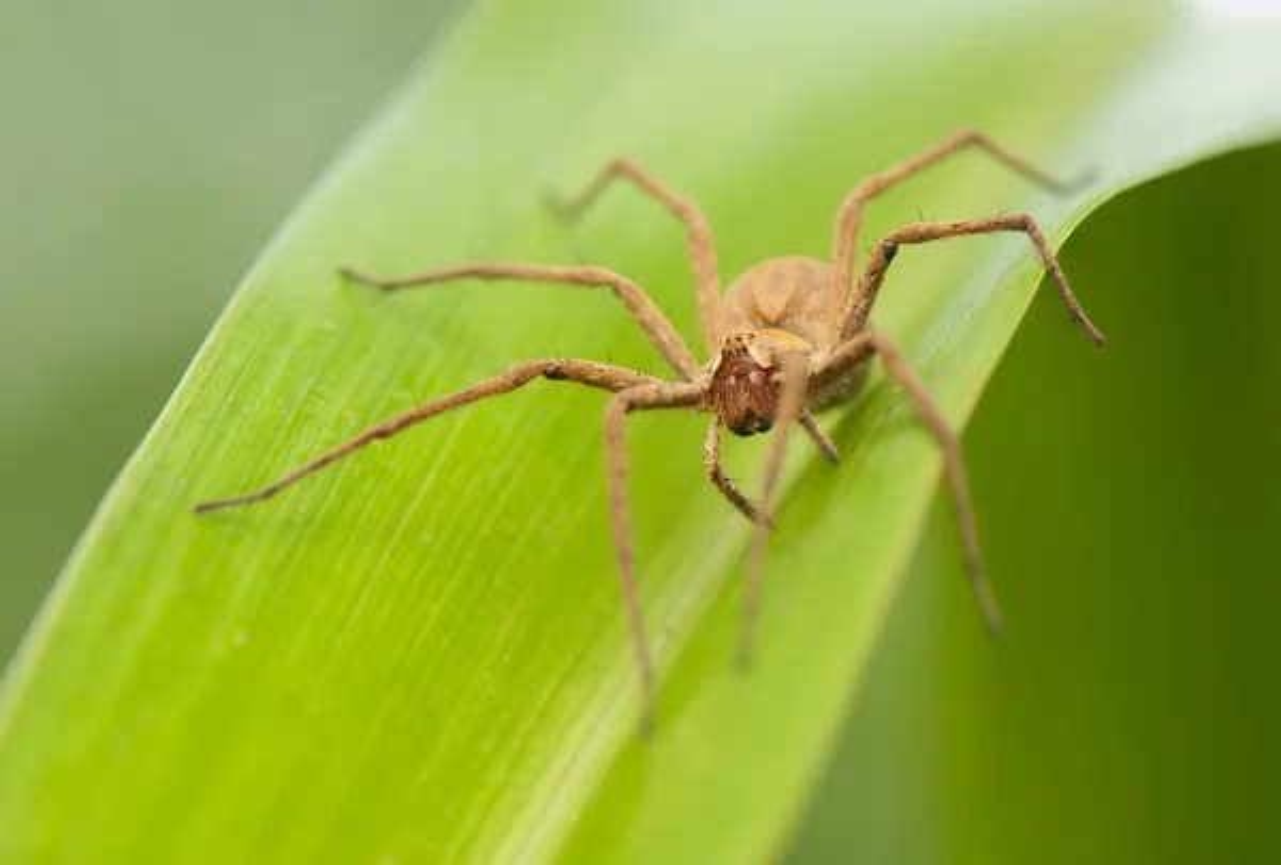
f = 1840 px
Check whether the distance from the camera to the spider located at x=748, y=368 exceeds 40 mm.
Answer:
Yes.
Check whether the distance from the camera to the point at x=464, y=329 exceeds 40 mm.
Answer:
Yes.
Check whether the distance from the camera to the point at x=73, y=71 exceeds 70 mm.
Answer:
Yes.
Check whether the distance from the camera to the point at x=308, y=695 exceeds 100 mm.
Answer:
No.
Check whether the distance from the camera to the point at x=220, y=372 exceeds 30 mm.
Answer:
Yes.
